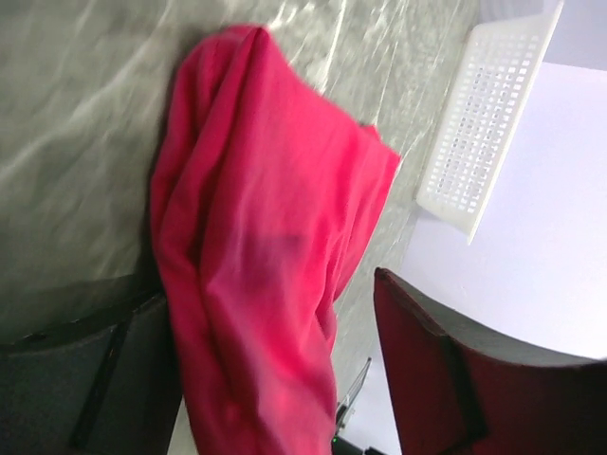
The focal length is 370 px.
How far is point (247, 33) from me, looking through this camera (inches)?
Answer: It's roughly 4.7 inches from the lens.
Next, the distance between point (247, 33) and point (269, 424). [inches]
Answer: Somewhere around 5.3 inches.
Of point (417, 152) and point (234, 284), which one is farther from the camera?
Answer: Point (417, 152), I'd say.
